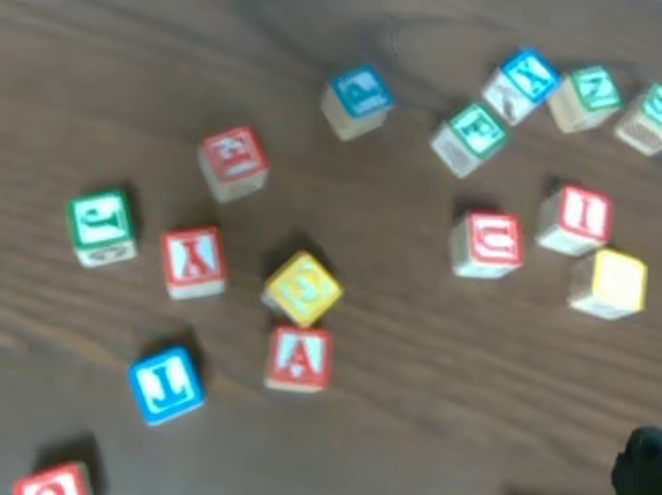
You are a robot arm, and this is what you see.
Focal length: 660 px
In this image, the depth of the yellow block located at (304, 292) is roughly 35.9 centimetres.
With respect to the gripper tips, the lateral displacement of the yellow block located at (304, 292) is 0.6 centimetres right.
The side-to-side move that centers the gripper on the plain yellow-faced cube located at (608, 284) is 18.4 centimetres right.
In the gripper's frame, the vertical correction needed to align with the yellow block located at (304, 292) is 11.5 centimetres down.
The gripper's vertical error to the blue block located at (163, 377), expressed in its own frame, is 14.1 centimetres down.
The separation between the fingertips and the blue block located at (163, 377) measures 25.1 centimetres.
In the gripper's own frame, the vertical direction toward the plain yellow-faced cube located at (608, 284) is down.
